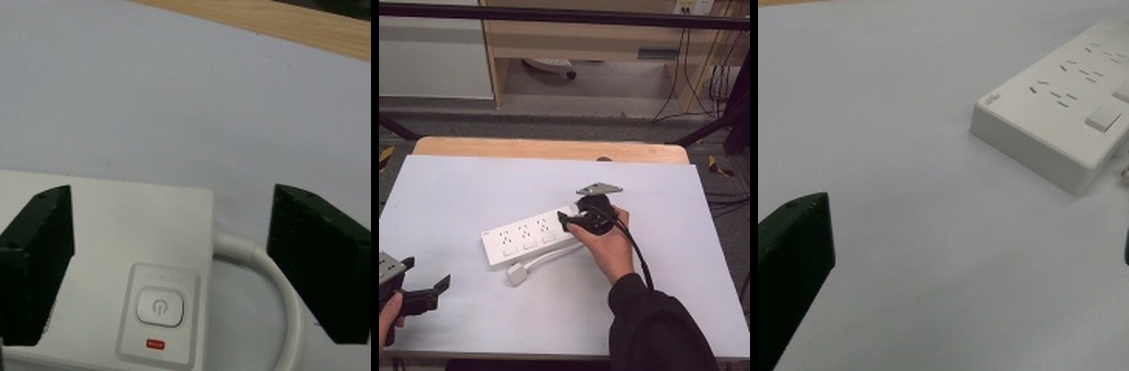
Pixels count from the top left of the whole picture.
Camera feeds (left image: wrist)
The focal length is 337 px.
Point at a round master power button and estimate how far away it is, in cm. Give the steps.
Pixel: (158, 305)
Edge pixels: (137, 306), (182, 311)
Apparent size = sqrt((182 - 137)**2 + (311 - 306)**2) = 45 px
Actual size ~ 1.8 cm
Depth = focal length * actual size / apparent size = 337 * 1.8 / 45 = 13.5 cm
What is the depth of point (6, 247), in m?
0.067
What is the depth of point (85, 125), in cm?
23.1
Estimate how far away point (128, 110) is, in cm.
23.6
